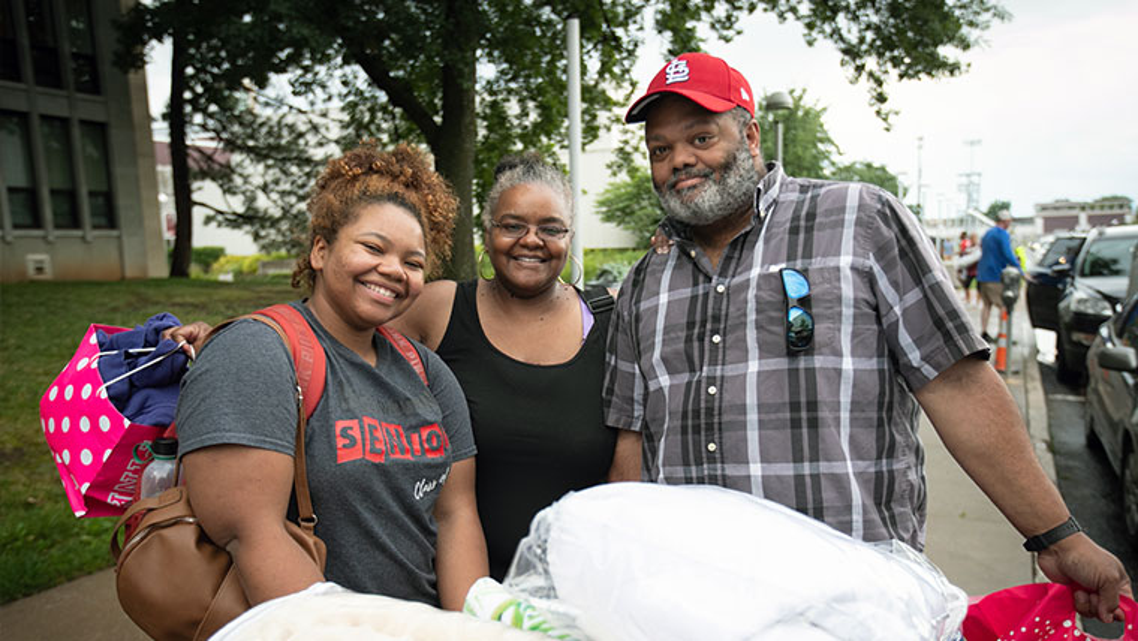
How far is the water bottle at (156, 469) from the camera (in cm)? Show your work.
Edge pixels: (159, 438), (156, 496)
Physical size ≈ 13.5 cm
Size in the image = √((159 − 156)² + (496 − 438)²) = 58 px
Focal length ≈ 760 px
Depth = focal length × physical size ÷ size in the image = 760 × 13.5 ÷ 58 = 176.9 cm
